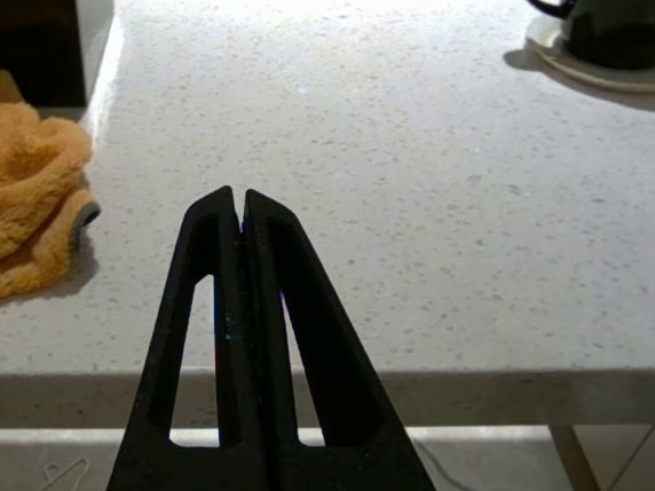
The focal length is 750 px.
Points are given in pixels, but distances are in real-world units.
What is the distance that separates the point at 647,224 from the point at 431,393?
0.515ft

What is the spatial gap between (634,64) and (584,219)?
0.162 meters

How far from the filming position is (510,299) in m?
0.354

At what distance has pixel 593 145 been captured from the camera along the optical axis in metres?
0.455

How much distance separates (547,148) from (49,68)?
0.286 meters

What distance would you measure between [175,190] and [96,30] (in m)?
0.140

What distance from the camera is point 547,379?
329 millimetres

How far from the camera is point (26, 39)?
0.399 m

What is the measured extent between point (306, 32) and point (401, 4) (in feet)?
0.285

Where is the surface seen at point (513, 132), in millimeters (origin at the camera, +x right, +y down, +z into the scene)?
(102, -65, 457)

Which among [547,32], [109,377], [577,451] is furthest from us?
[577,451]

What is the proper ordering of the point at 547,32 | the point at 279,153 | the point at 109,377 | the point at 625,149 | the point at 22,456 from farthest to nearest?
the point at 22,456 > the point at 547,32 > the point at 625,149 > the point at 279,153 > the point at 109,377

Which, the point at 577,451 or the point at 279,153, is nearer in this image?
the point at 279,153

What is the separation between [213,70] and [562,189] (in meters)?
0.219

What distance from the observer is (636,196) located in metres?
0.423

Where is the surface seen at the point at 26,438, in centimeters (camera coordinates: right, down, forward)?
(-51.7, 33.6, 120.9)

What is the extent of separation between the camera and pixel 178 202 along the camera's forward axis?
0.379 m

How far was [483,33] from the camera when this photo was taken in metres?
0.549

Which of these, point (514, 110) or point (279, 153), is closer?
point (279, 153)

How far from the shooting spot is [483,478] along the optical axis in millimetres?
1288

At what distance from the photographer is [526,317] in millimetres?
347

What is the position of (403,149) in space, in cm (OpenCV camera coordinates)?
(3.9, -5.3, 43.4)

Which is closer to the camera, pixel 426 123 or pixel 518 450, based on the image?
pixel 426 123
